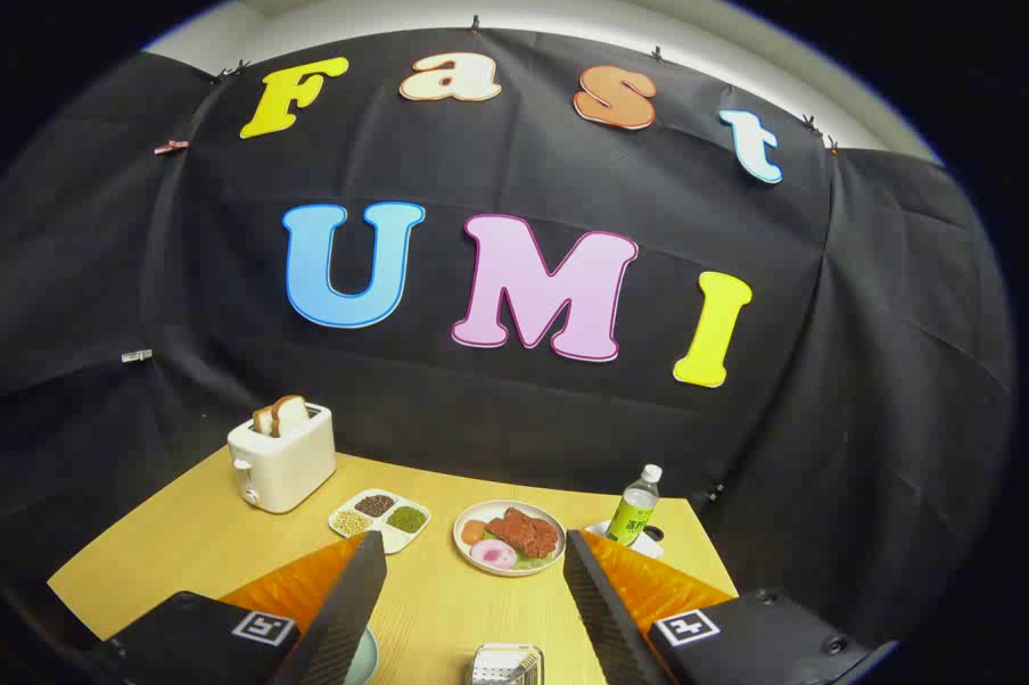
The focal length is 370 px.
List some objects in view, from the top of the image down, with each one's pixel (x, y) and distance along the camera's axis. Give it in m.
blue letter U: [311, 228], 0.696 m
purple letter M: [509, 261], 0.696 m
yellow letter I: [725, 295], 0.674 m
bread slice: [290, 412], 0.654 m
white toaster: [277, 473], 0.581 m
green label bottle: [638, 502], 0.522 m
plate of food: [500, 537], 0.615 m

